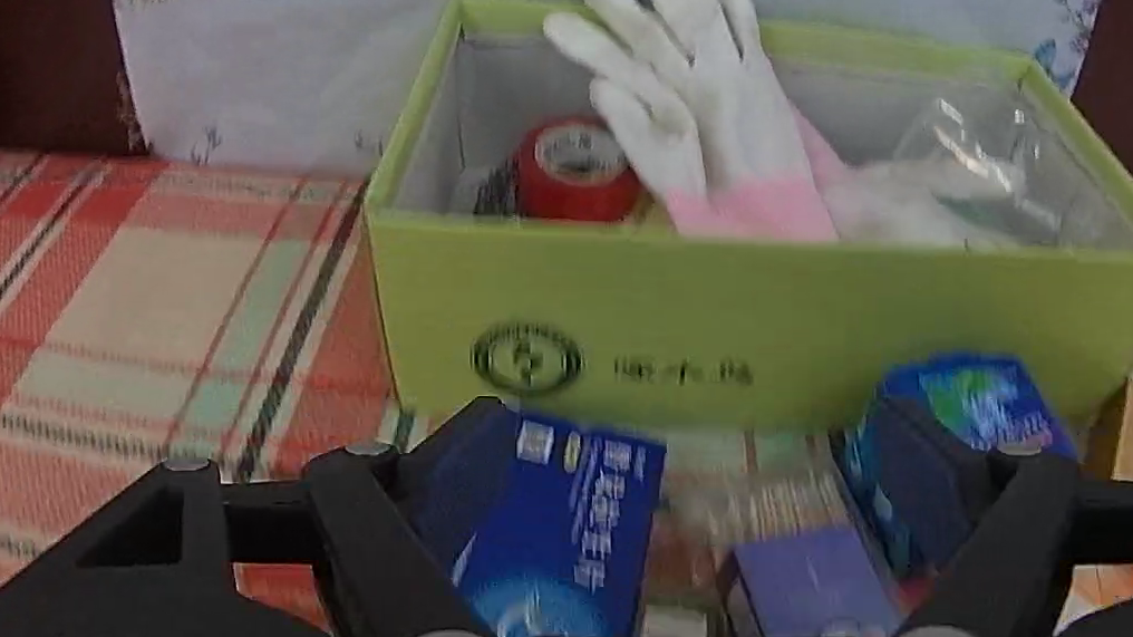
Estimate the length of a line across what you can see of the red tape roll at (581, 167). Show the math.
Physical size ≈ 4.4 cm
Edge pixels: (514, 169), (631, 169)
Size in the image = 631 - 514 = 117 px
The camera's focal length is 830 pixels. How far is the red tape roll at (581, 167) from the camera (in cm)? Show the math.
Distance from the camera = focal length × physical size / size in the image = 830 × 4.4 / 117 = 31.2 cm
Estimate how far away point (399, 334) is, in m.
0.245
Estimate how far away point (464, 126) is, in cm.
37.3
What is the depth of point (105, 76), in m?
0.338
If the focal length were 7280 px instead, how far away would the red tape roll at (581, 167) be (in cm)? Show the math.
Distance from the camera = focal length × physical size / size in the image = 7280 × 4.4 / 117 = 273.8 cm
